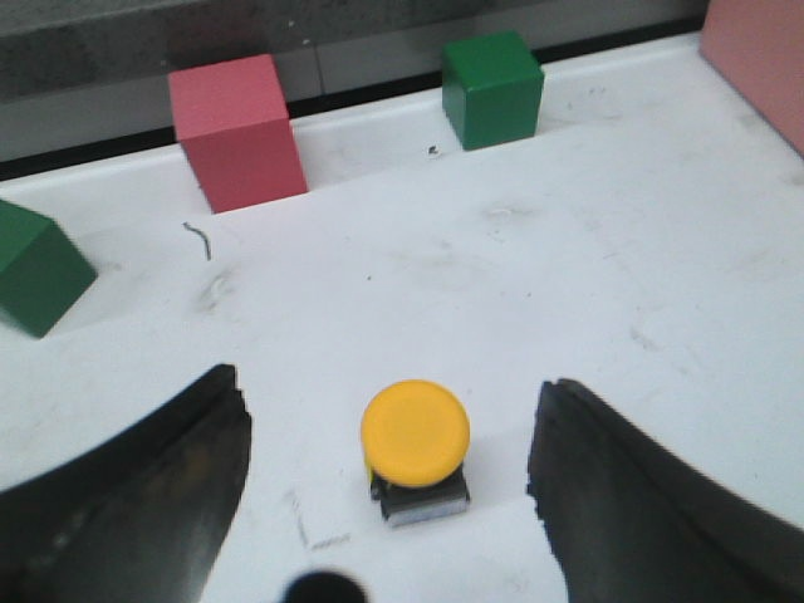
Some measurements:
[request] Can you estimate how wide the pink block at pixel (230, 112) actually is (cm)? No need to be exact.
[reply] 6 centimeters.
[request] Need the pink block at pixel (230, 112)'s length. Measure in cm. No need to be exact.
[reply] 8 centimeters.
